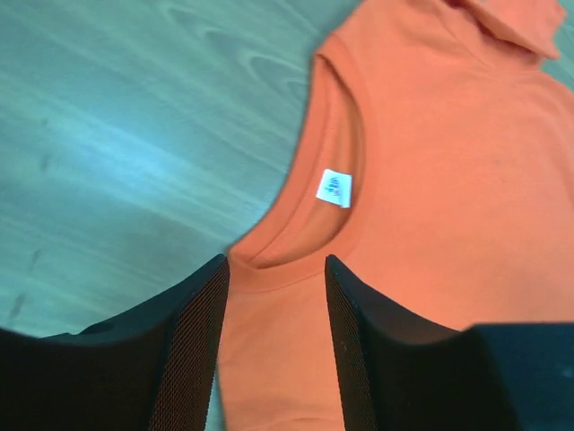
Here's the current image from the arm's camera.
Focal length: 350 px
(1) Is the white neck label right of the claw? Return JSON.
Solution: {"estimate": true}
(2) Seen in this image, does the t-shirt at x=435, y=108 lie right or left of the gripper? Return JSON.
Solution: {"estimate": "right"}
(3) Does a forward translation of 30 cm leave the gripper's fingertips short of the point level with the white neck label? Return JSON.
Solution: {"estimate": false}
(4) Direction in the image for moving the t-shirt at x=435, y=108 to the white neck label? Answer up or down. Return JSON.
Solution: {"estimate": "down"}
